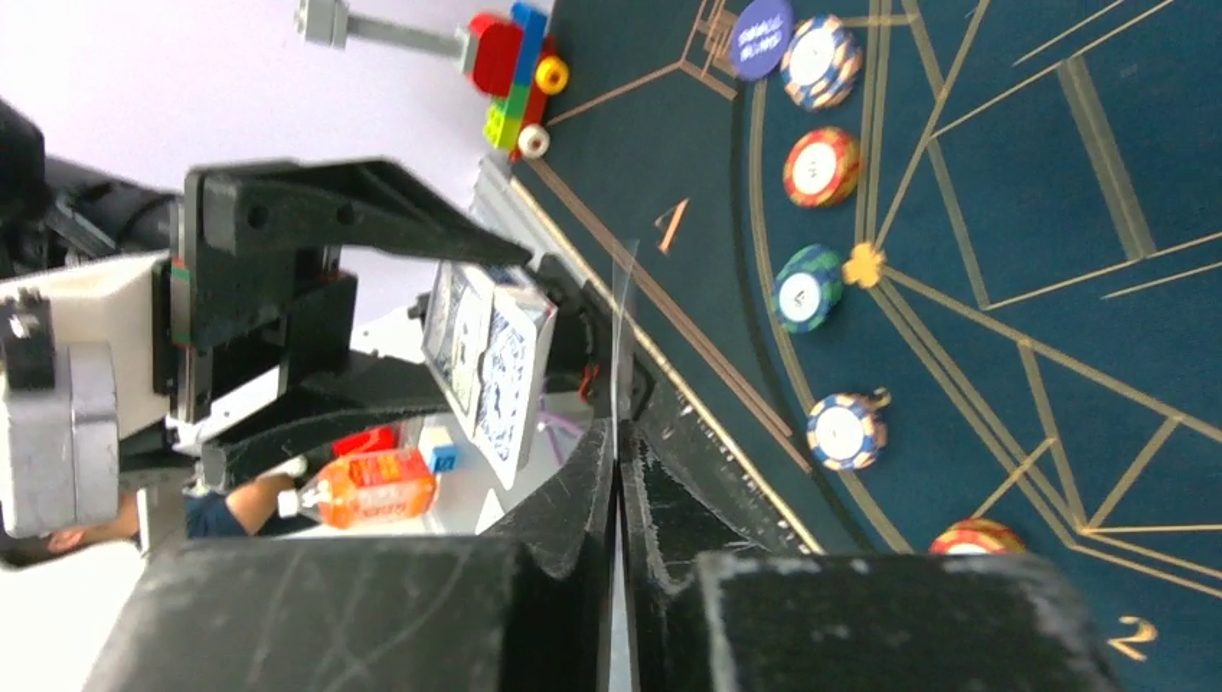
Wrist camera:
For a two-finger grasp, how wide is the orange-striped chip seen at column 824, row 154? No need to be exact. 0.04 m
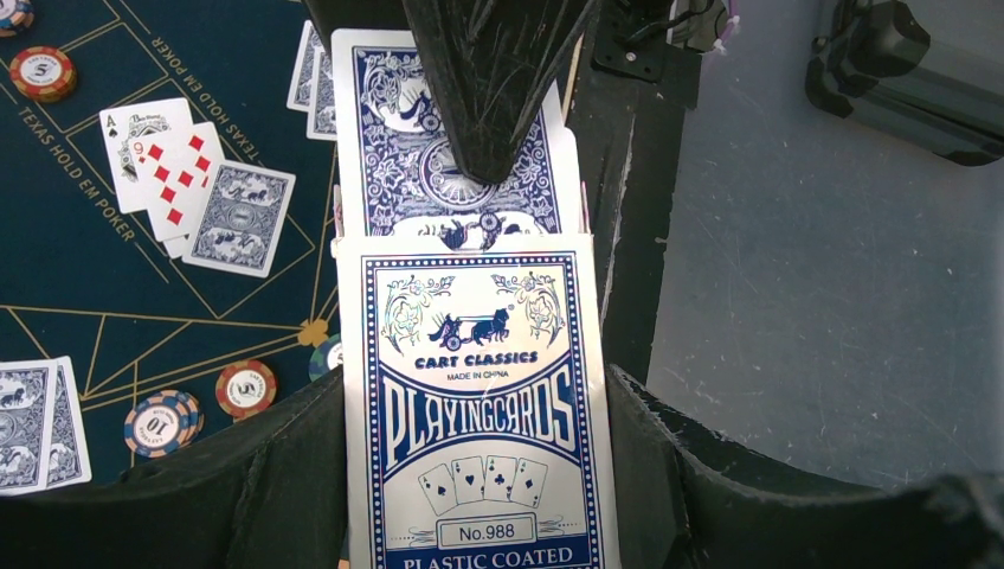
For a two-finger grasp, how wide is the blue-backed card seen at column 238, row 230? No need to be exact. 0.06 m
